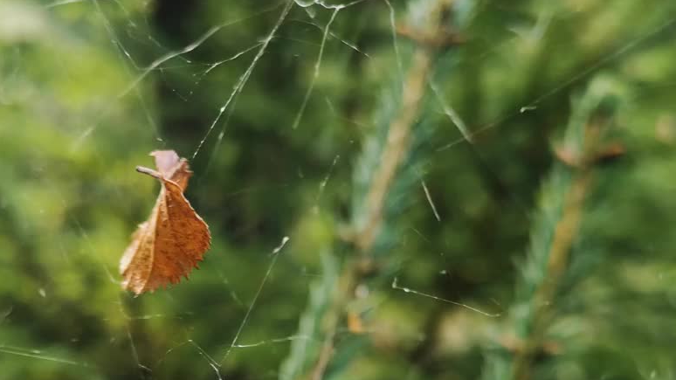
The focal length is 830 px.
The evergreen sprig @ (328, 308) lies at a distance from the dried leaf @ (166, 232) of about 48 mm.
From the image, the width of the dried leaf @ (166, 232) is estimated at 17 mm.
